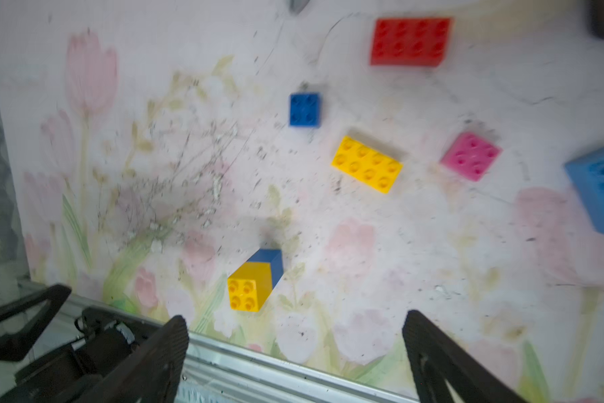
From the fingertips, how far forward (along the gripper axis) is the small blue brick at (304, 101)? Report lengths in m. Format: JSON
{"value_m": 0.191}
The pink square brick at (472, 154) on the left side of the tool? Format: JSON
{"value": false}
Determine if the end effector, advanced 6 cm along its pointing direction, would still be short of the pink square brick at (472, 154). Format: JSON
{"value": true}
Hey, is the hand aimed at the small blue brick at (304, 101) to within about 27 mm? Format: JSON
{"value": false}
